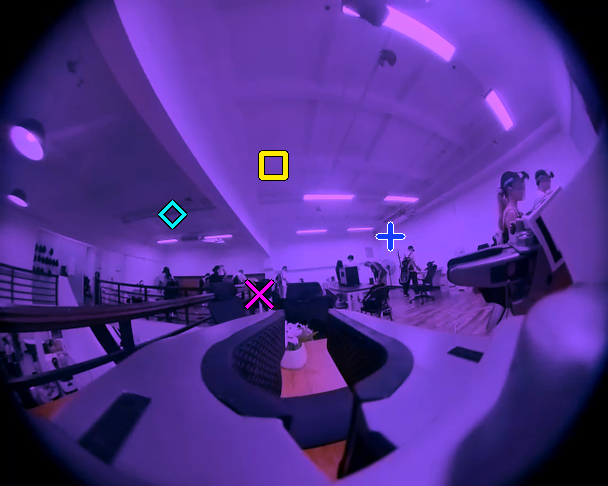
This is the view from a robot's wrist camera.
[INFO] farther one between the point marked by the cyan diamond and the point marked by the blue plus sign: the point marked by the blue plus sign
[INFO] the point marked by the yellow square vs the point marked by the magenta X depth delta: 1.09 m
